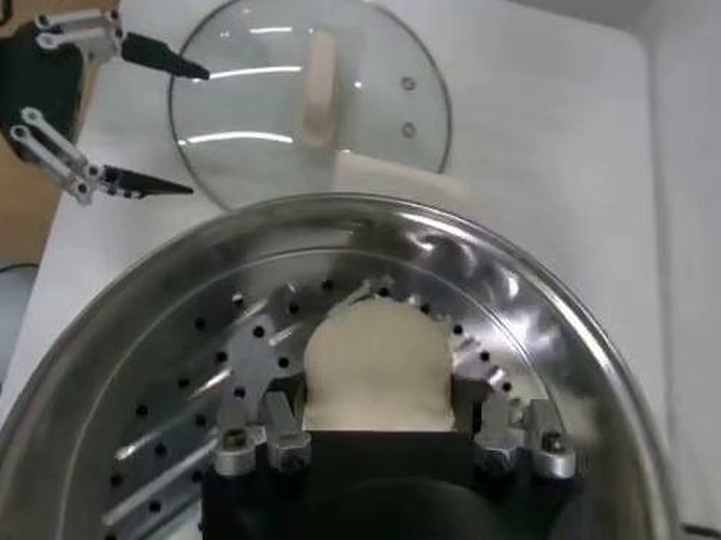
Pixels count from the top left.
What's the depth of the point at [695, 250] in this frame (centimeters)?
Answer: 48.5 cm
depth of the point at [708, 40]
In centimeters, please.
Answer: 50.8 cm
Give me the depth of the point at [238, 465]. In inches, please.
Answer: 5.4 in
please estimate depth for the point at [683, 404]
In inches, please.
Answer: 18.5 in
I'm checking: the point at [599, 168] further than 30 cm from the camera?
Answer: Yes
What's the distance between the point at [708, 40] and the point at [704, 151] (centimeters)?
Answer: 12.1 cm
